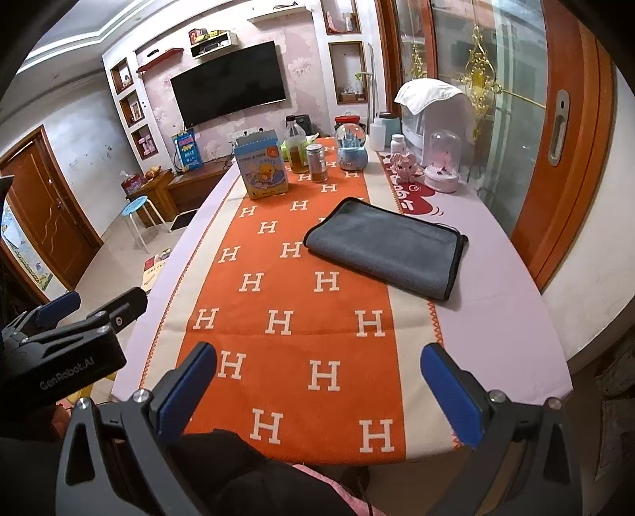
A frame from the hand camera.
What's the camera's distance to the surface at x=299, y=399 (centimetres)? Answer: The surface at x=299, y=399 sits 30.5 centimetres from the camera.
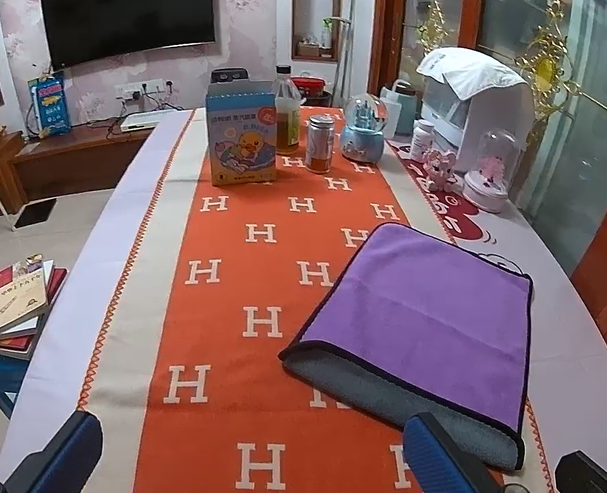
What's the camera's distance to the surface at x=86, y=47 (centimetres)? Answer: The surface at x=86, y=47 sits 175.7 centimetres from the camera.
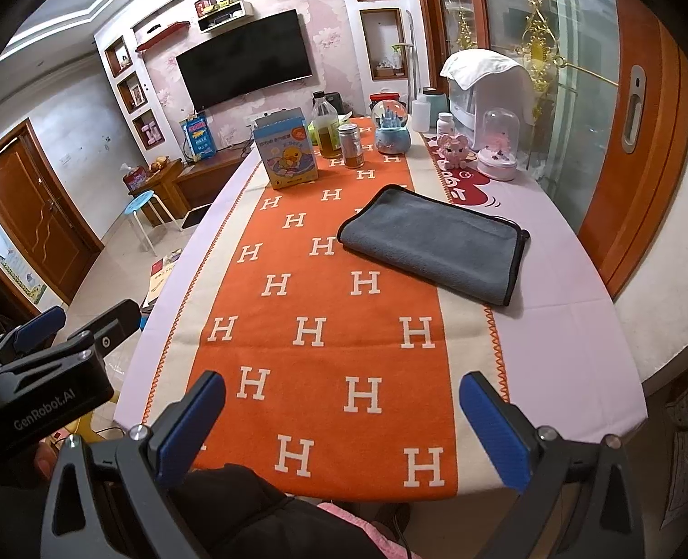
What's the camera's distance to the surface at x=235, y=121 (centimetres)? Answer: The surface at x=235, y=121 sits 210.7 centimetres from the camera.
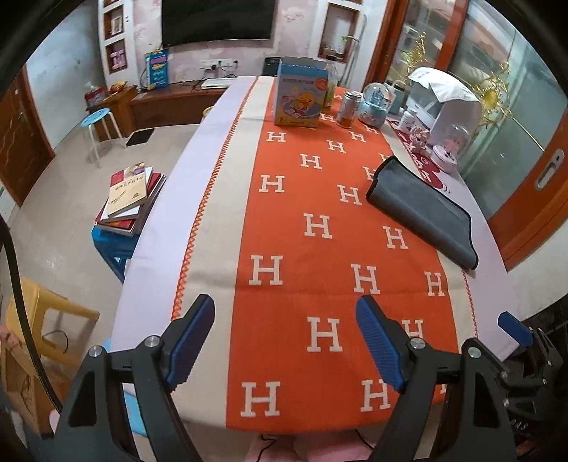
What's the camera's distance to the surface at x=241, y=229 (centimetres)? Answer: The surface at x=241, y=229 sits 33.3 centimetres from the camera.
